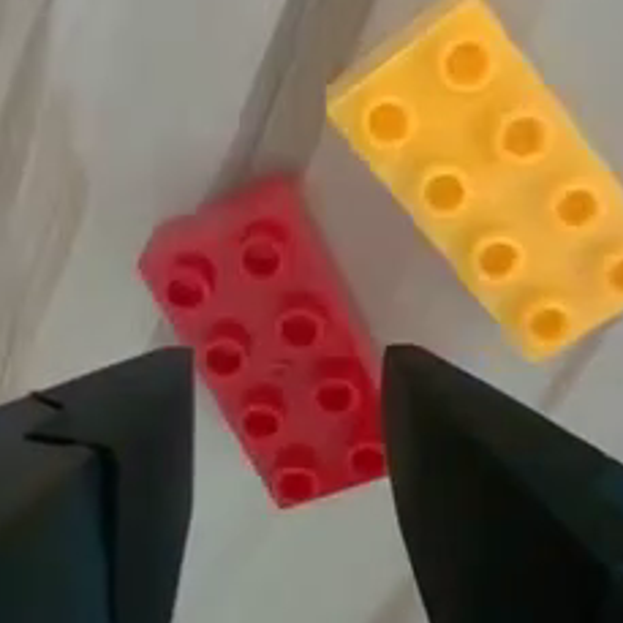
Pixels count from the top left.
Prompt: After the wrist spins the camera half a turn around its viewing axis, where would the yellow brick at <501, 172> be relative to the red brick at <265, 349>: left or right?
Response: Left.

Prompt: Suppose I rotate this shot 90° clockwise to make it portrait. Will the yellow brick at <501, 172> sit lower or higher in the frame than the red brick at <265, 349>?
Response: Lower.

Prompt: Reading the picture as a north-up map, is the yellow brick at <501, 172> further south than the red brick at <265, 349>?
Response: No.

